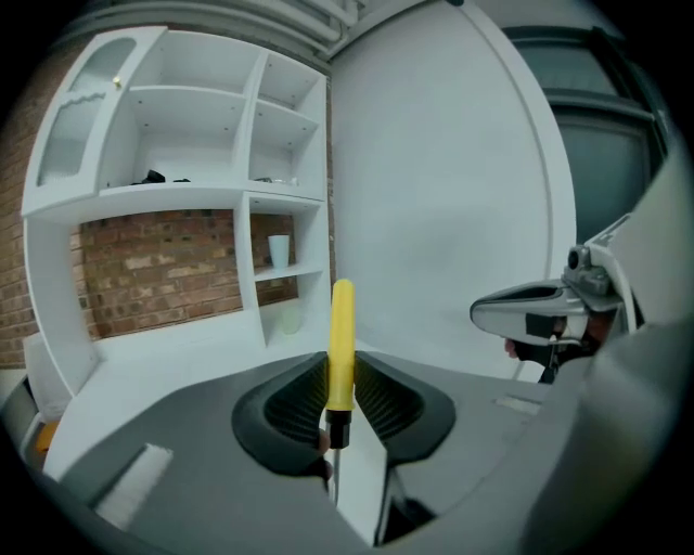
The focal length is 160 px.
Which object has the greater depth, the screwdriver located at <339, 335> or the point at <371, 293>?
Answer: the point at <371, 293>
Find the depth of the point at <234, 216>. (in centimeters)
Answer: 54.2 cm
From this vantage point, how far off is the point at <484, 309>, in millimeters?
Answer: 124 mm
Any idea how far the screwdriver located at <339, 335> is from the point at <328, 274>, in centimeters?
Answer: 53.7 cm
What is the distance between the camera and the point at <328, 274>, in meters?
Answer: 0.643 m
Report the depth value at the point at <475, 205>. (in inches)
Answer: 19.5 in
